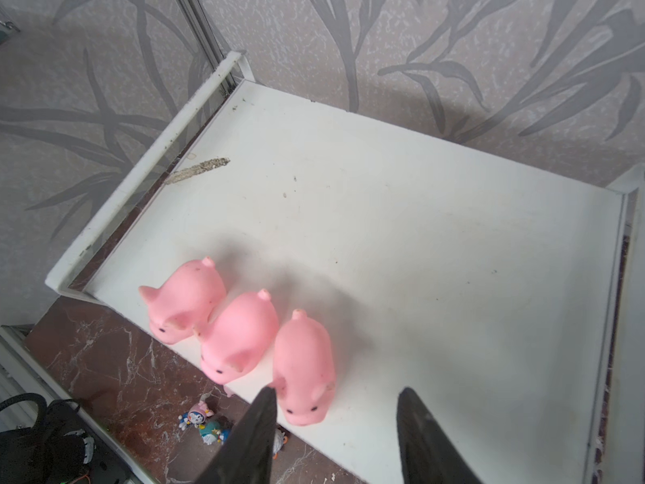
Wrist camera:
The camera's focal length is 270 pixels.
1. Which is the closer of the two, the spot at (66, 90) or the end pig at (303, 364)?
end pig at (303, 364)
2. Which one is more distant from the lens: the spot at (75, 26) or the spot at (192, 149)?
spot at (75, 26)
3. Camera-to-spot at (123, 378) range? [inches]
19.8
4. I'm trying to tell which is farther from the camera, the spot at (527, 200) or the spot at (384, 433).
spot at (527, 200)
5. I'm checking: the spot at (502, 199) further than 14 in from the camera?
No
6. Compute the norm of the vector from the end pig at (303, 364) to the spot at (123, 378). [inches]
21.4
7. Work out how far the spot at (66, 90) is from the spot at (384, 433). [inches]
28.6
